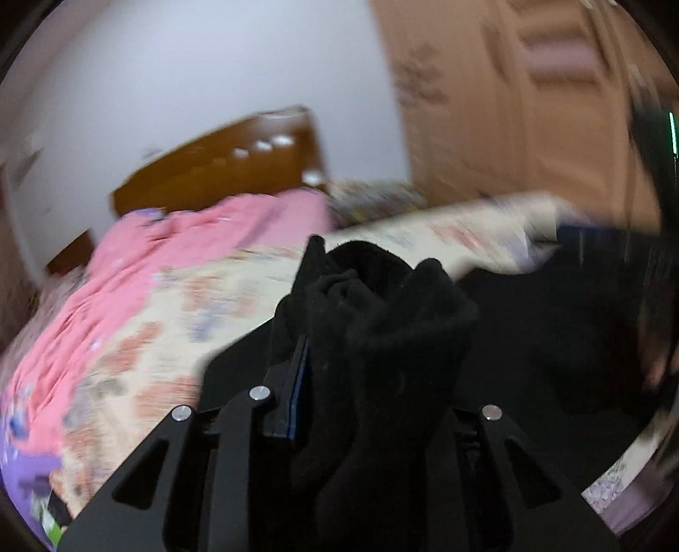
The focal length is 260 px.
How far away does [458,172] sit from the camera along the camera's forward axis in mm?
1051

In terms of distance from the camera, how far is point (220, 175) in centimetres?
153.2

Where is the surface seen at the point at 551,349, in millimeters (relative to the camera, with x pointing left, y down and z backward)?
(-220, 73, -197)

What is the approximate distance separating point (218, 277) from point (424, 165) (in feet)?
4.57

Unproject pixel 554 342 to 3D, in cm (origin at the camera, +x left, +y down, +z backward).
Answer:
(-22.9, 6.7, -20.1)

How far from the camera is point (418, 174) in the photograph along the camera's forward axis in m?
1.57

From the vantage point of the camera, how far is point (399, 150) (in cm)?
168.1

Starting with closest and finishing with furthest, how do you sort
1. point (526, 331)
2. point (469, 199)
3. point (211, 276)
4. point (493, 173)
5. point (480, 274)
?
1. point (526, 331)
2. point (480, 274)
3. point (211, 276)
4. point (493, 173)
5. point (469, 199)

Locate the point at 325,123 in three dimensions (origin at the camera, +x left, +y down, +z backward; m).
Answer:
(0.087, -1.059, -1.558)

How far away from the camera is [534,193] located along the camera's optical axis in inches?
23.30

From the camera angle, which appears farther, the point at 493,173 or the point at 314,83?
the point at 314,83

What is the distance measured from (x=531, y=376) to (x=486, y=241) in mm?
282

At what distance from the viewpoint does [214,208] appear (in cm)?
134.2

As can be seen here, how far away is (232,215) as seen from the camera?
123.0cm

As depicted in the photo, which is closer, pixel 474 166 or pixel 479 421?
pixel 479 421

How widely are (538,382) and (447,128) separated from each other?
3.880 feet

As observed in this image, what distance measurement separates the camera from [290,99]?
4.744 feet

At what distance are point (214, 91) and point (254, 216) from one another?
1156mm

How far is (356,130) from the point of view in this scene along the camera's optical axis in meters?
1.60

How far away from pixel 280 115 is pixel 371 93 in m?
0.64

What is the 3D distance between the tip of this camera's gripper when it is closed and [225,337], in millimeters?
291

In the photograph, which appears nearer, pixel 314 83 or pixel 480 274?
pixel 480 274

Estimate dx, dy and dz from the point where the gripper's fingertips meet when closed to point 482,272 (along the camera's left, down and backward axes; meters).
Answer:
(-0.188, -0.044, -0.174)

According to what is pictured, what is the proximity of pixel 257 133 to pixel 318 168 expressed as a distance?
0.48 metres

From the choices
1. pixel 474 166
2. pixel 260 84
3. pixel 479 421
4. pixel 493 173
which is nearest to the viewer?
pixel 479 421

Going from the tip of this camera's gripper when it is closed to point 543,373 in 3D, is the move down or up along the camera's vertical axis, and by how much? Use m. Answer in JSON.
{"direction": "down", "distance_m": 0.056}

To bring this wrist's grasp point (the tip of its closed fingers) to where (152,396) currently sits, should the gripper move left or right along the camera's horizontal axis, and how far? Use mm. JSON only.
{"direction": "left", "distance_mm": 265}
